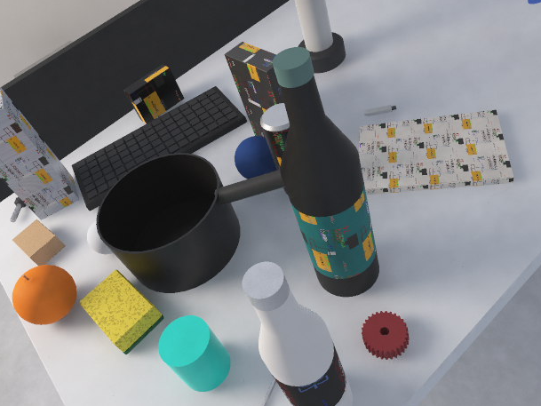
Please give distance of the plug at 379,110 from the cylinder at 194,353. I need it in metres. 0.468 m
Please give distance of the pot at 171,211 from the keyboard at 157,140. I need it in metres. 0.169 m
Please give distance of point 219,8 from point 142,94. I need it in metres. 0.333 m
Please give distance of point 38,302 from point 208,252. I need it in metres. 0.224 m
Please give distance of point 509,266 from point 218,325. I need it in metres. 0.342 m
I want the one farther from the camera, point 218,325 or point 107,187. point 107,187
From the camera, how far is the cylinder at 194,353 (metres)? 0.502 m
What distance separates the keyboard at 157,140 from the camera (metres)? 0.853 m
